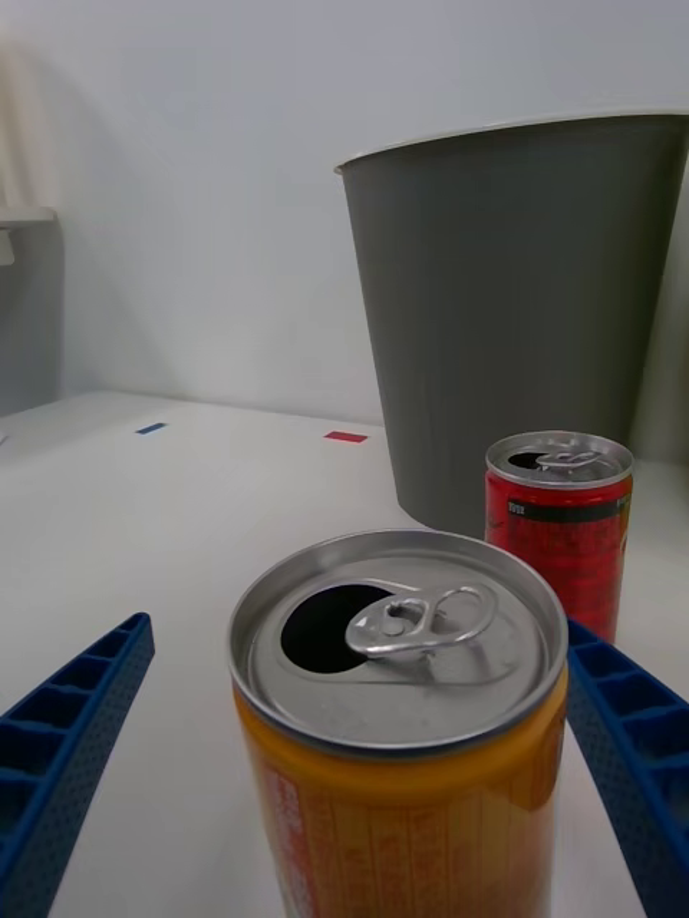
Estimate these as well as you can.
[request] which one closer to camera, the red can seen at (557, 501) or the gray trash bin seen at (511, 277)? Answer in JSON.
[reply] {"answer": "red can"}
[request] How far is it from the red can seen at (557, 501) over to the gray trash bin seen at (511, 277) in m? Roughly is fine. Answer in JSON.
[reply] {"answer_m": 0.14}
